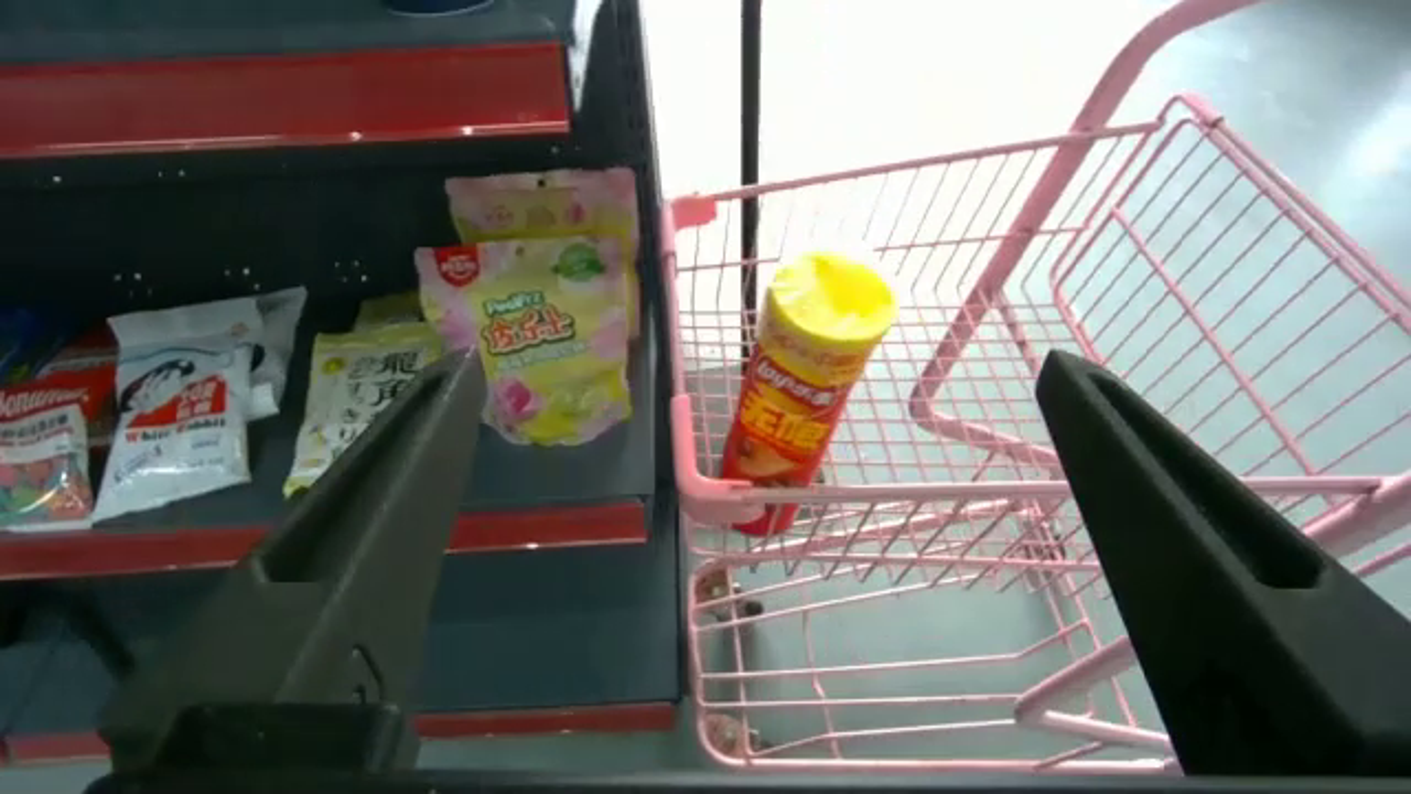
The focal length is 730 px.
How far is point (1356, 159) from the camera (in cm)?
198.4
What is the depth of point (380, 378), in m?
0.725
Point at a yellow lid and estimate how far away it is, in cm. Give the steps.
Position in the image: (830, 296)
Endpoints: (779, 272), (890, 327)
Apparent size = √((890 − 779)² + (327 − 272)²) = 124 px
True size ≈ 6.6 cm
Depth = focal length × true size / apparent size = 730 × 6.6 / 124 = 38.9 cm
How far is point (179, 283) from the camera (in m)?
0.811
